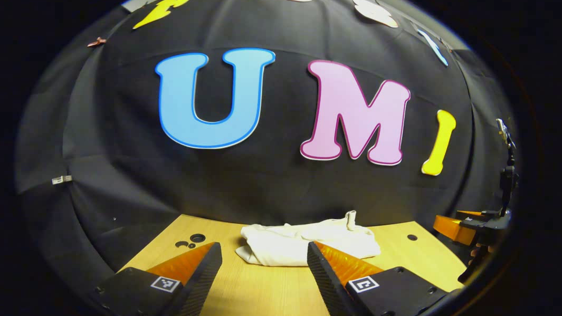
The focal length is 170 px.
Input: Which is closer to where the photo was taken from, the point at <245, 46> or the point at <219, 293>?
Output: Should be the point at <219, 293>.
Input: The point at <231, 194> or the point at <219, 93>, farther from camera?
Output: The point at <231, 194> lies farther out.
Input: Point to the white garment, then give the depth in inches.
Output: <297, 241>, 16.8 inches
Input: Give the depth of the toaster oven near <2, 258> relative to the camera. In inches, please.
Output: I can't tell, because I don't see any toaster oven.
